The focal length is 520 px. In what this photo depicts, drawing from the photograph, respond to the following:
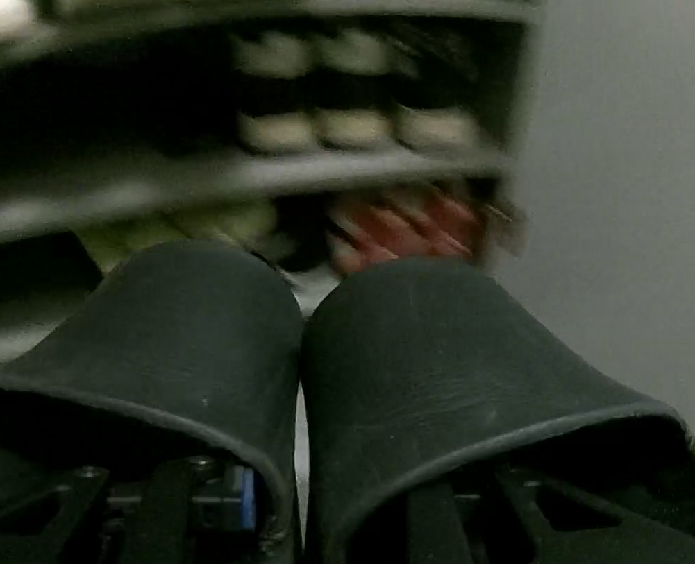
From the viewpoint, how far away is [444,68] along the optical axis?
52.1cm

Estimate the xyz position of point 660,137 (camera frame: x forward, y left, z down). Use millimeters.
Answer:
(428, -309, -148)

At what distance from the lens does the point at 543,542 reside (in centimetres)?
6.3

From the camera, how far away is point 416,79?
51.7 centimetres

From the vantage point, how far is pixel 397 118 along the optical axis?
21.15 inches

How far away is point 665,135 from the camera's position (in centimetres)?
42.4

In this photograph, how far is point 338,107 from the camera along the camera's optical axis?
1.676 feet

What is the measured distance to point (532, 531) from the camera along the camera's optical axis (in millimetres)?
66

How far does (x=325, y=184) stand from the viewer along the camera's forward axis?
20.85 inches

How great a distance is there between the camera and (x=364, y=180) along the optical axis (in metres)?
0.535
